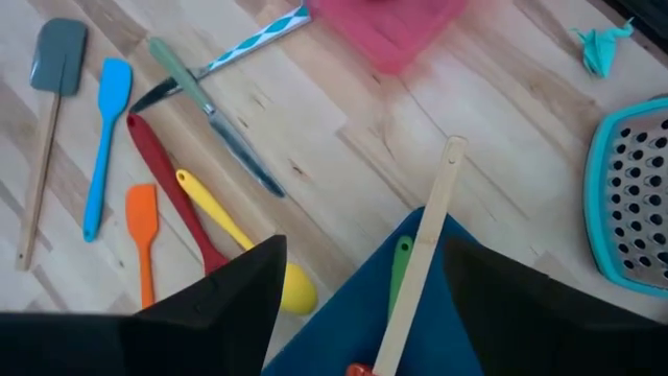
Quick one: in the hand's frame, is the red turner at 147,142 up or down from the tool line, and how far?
24 millimetres down

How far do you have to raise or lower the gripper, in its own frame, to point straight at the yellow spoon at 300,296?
162 millimetres down

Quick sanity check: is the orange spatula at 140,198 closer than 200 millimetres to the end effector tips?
no

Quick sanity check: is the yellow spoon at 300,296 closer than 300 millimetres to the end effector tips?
yes

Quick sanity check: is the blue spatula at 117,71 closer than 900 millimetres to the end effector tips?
yes

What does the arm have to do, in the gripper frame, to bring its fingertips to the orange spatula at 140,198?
226 millimetres to the left / 85 millimetres down / 249 millimetres forward

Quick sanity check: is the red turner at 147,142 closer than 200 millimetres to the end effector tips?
no

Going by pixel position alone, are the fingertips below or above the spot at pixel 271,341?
above

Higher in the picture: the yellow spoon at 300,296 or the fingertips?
the fingertips

